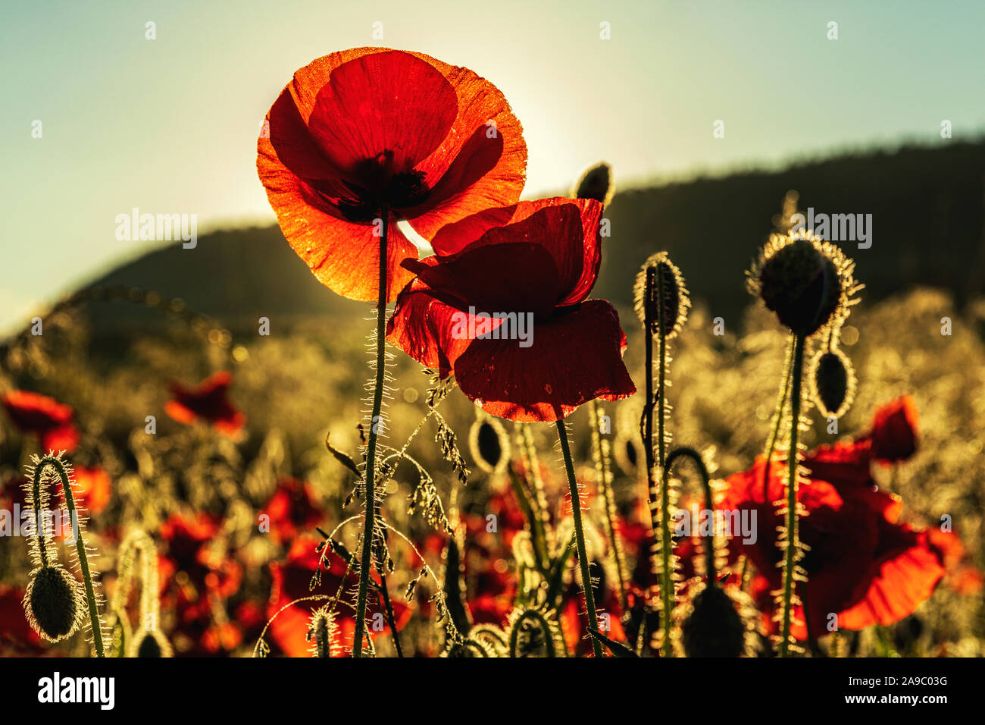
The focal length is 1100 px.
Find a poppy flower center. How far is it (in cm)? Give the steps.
Location: (381, 189)
Opposite edges: (337, 202), (423, 176)
Size in pixels = √((423 − 337)² + (202 − 176)²) = 90 px
True size ≈ 2.6 cm
Depth = focal length × true size / size in pixels = 1100 × 2.6 / 90 = 31.8 cm
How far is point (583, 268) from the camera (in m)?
0.31
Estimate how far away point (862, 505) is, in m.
0.38
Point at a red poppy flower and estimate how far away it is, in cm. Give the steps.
Location: (383, 160)
Opposite edges: (275, 209), (508, 105)
Size in pixels = √((508 − 275)² + (209 − 105)²) = 255 px
True size ≈ 7.3 cm
Depth = focal length × true size / size in pixels = 1100 × 7.3 / 255 = 31.5 cm
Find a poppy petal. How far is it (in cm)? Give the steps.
Location: (548, 367)
Opposite edges: (463, 390), (619, 347)
Size in pixels = √((619 − 463)² + (390 − 347)²) = 162 px
True size ≈ 4.3 cm
Depth = focal length × true size / size in pixels = 1100 × 4.3 / 162 = 29.2 cm
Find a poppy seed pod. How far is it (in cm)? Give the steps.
Location: (798, 283)
Opposite edges: (774, 235), (820, 327)
Size in pixels = √((820 − 774)² + (327 − 235)²) = 103 px
True size ≈ 3.0 cm
Depth = focal length × true size / size in pixels = 1100 × 3.0 / 103 = 32.0 cm
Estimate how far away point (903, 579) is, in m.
0.40
